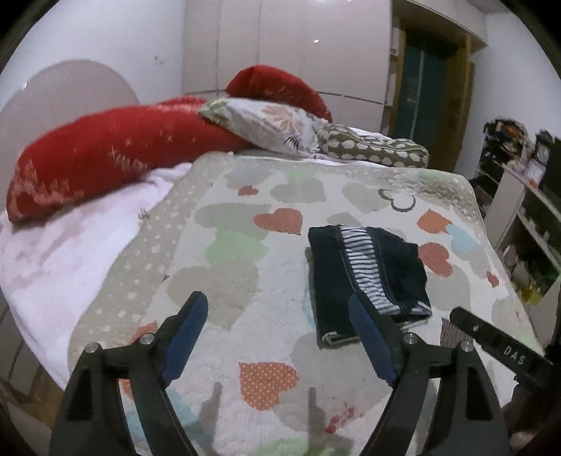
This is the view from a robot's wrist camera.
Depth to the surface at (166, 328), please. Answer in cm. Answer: Around 7.7 centimeters
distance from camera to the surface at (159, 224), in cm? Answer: Around 36.2 centimeters
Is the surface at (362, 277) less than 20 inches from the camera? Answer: Yes
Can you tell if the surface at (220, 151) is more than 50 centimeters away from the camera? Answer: Yes
